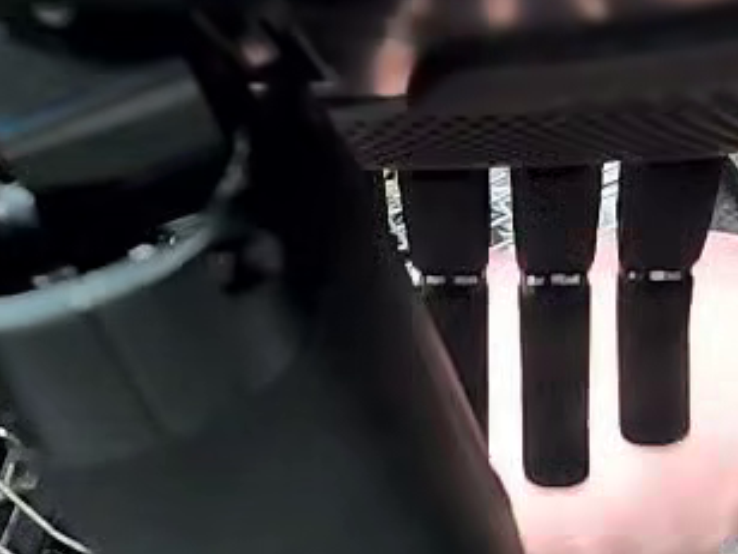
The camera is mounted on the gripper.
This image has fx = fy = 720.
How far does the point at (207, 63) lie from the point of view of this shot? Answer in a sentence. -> In this image, the depth of the point at (207, 63) is roughly 5 cm.
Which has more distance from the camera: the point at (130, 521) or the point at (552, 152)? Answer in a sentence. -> Measured from the camera, the farther of the point at (552, 152) and the point at (130, 521) is the point at (552, 152).
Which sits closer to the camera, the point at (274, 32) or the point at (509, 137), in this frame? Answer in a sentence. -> Measured from the camera, the closer of the point at (274, 32) and the point at (509, 137) is the point at (274, 32).
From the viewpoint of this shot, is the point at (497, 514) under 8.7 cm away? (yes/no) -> Yes.
